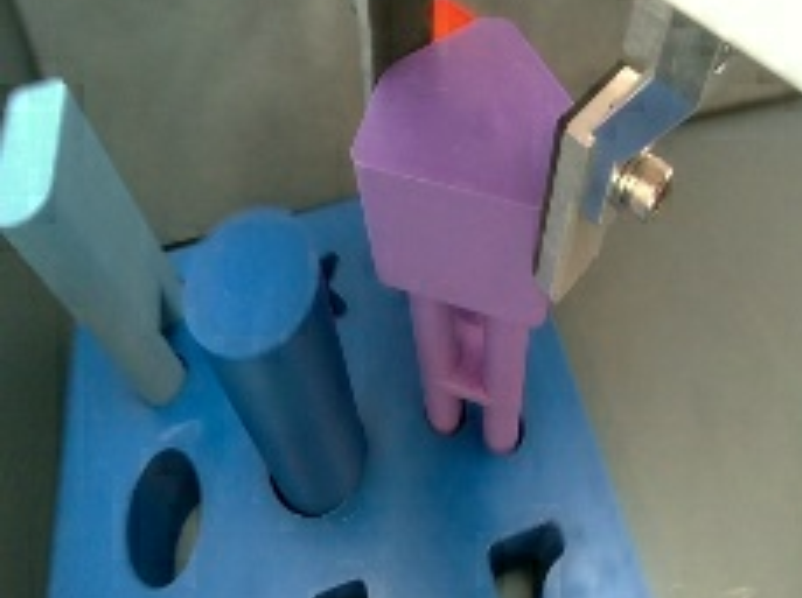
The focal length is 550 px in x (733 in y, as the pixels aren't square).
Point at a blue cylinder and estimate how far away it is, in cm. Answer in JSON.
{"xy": [257, 299], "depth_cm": 15.8}
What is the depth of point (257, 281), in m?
0.161
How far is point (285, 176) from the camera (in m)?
0.359
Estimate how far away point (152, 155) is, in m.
0.345
